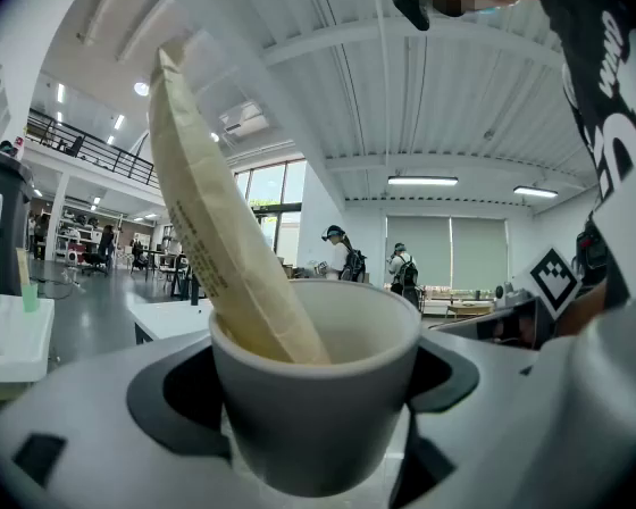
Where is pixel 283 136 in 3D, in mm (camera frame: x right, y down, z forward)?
(-1116, -3848, 4818)

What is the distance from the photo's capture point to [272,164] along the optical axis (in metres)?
5.883

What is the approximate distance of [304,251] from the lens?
4.735 m

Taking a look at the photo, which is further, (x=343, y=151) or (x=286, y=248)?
(x=286, y=248)

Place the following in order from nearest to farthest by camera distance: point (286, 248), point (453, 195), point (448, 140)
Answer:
1. point (448, 140)
2. point (453, 195)
3. point (286, 248)

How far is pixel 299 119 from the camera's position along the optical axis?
1674mm

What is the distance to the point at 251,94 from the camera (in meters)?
3.517

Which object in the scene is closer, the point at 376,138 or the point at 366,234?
the point at 376,138

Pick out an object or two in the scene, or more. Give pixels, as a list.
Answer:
- beige packet (212, 230)
- grey cup (315, 405)

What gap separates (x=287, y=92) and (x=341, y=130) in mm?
913

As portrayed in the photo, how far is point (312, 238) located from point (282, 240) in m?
1.308

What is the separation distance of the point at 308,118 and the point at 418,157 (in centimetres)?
173.6

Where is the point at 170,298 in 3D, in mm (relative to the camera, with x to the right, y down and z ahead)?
(-2391, 749, 2236)

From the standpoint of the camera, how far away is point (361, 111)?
5.413 ft

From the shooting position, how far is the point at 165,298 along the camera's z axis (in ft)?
7.168

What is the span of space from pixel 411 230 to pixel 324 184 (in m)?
2.616

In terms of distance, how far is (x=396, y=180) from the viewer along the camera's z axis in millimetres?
2485

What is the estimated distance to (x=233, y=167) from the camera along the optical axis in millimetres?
5968
